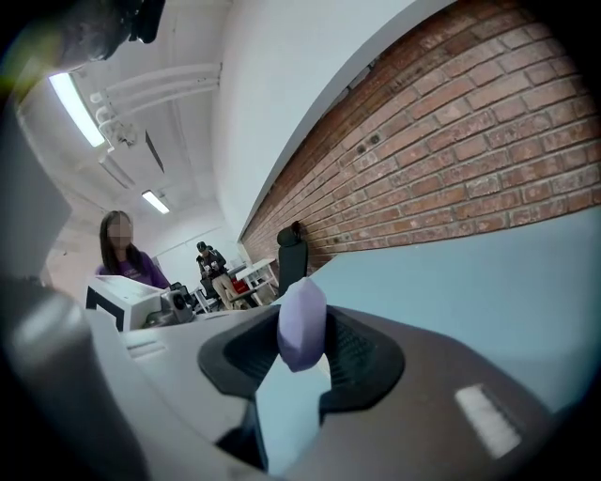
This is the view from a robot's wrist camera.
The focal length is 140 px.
Of the spot at pixel (x=238, y=240) and the spot at pixel (x=243, y=177), the lower depth value goes to the spot at pixel (x=243, y=177).
The depth of the spot at pixel (x=249, y=234) is 9.0 feet.
Between the spot at pixel (x=363, y=126) and the spot at pixel (x=387, y=292), the one that lies farther from the camera is the spot at pixel (x=363, y=126).
